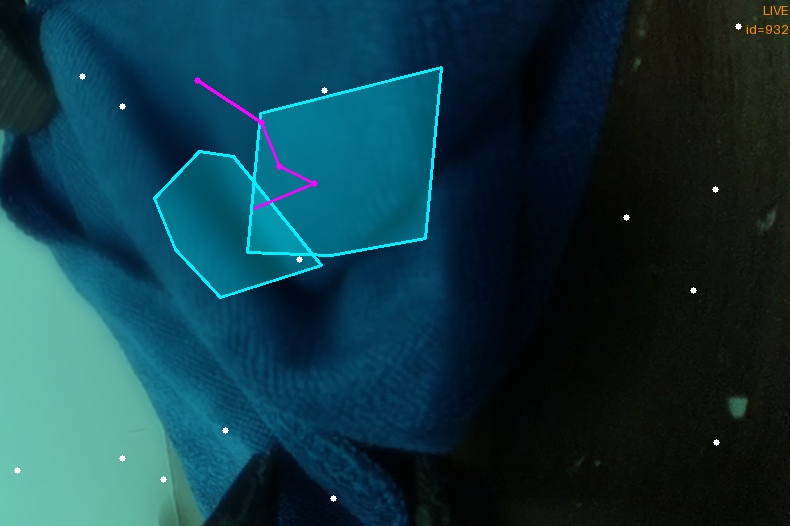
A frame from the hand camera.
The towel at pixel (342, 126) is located 7.5 cm from the end effector's fingertips.
